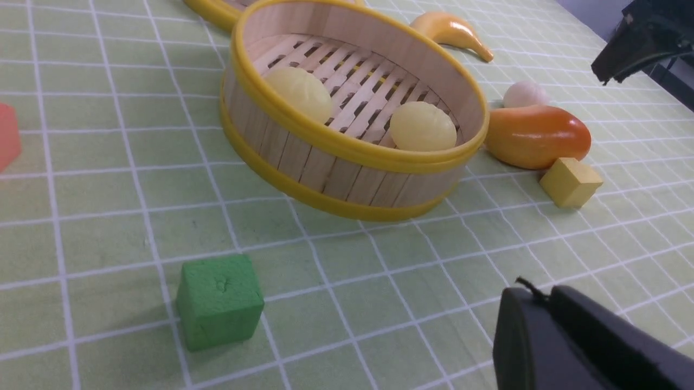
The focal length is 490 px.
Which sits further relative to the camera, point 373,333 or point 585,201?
point 585,201

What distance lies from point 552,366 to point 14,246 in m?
0.277

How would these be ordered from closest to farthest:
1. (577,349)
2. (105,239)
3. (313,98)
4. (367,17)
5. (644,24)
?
(577,349), (105,239), (313,98), (644,24), (367,17)

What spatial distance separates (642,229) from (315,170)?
353mm

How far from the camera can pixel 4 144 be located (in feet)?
0.927

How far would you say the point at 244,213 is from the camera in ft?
1.088

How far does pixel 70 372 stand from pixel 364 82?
331 mm

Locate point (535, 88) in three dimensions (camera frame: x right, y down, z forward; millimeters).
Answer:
(203, -124, 537)

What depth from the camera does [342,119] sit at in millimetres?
401

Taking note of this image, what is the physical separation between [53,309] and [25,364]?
0.030 meters

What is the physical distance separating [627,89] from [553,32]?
160 millimetres

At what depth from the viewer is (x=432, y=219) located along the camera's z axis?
1.294 ft

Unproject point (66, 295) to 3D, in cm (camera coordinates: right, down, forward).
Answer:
(-14.6, 4.9, 25.4)

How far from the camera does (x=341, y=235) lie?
34.9cm

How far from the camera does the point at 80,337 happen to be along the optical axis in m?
0.243

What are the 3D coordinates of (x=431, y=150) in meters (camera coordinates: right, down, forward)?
(0.062, -0.038, 0.369)

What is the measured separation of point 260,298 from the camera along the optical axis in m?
0.252

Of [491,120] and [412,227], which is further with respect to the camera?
[491,120]

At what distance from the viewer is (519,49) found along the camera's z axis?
0.730 m

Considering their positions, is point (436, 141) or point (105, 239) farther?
point (436, 141)

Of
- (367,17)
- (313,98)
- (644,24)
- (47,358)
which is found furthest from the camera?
(367,17)

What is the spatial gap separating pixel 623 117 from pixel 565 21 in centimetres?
31.8

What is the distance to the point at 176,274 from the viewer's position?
0.283 meters
